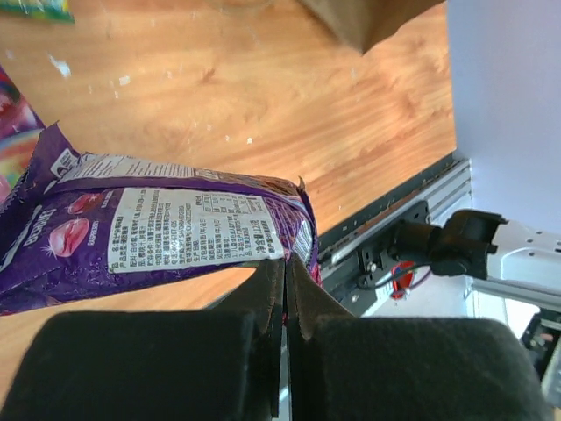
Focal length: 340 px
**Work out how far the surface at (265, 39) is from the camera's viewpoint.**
approx. 34.8 centimeters

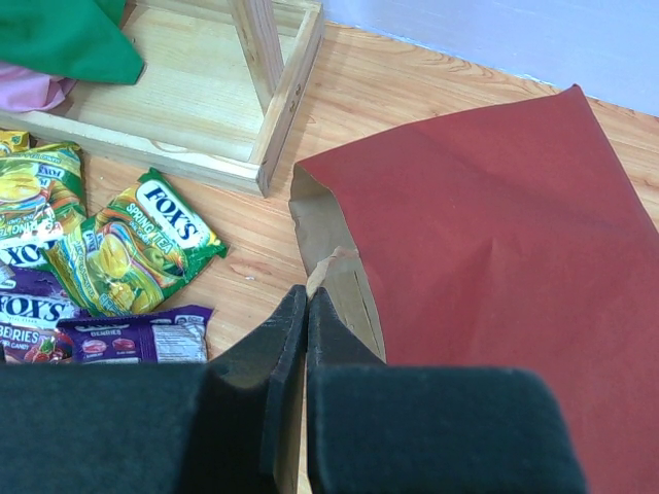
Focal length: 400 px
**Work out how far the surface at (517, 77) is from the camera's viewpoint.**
approx. 48.8 centimeters

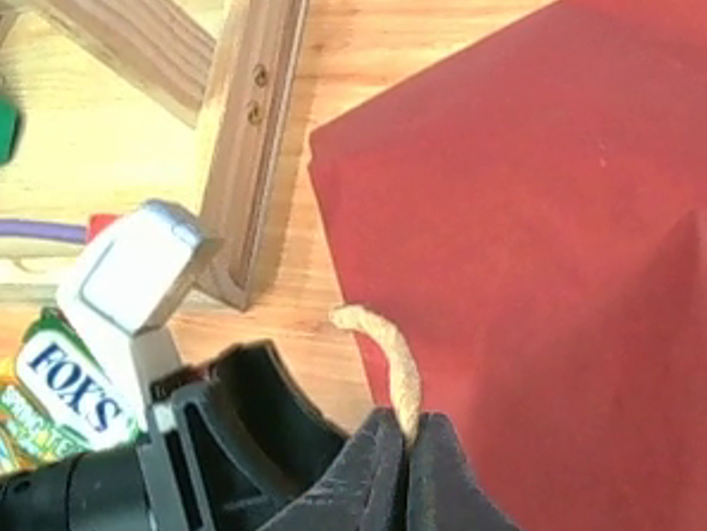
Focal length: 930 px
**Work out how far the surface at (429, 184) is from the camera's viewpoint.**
approx. 47.9 centimeters

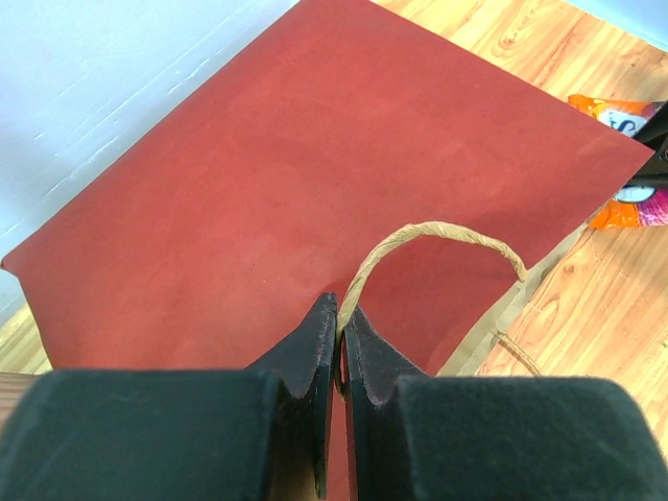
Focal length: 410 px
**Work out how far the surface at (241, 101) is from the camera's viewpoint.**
approx. 26.8 centimeters

